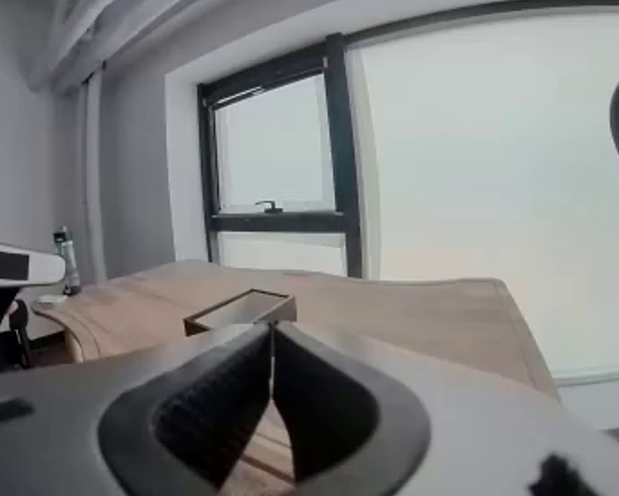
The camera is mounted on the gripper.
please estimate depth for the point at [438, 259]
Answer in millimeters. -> About 1226mm.
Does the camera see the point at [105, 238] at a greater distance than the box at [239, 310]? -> Yes.
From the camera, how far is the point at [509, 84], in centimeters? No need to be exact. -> About 91cm.
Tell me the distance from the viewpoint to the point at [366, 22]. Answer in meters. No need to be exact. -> About 0.97m.
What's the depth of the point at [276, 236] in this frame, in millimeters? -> About 1544mm.
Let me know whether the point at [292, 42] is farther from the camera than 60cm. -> Yes.
